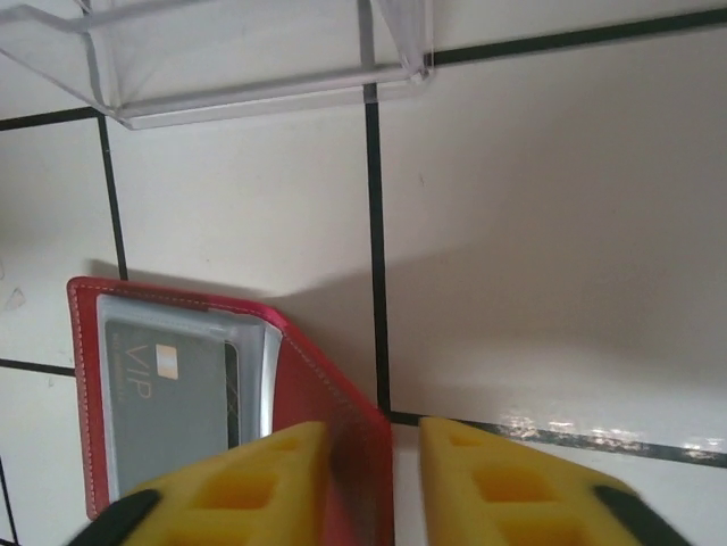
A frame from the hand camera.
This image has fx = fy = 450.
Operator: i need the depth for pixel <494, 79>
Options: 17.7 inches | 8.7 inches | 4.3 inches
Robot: 4.3 inches
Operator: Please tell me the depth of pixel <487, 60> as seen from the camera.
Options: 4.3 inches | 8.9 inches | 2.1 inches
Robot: 4.3 inches
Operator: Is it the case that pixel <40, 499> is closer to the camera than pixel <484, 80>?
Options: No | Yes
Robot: No
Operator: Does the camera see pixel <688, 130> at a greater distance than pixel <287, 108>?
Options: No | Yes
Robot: No
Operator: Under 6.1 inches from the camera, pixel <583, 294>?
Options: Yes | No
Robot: Yes
